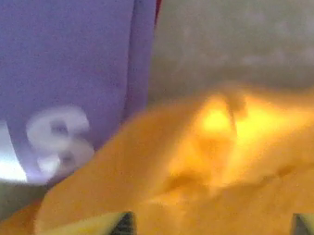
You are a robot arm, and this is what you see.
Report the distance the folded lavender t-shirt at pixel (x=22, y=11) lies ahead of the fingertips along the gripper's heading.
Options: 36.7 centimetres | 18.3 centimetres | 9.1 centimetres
9.1 centimetres
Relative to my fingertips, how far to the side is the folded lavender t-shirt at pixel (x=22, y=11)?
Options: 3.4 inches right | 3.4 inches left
3.4 inches left
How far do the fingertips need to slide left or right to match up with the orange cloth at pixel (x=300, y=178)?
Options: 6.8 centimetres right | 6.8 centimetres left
6.8 centimetres right
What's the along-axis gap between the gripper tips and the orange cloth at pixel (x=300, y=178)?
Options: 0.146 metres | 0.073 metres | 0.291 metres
0.146 metres
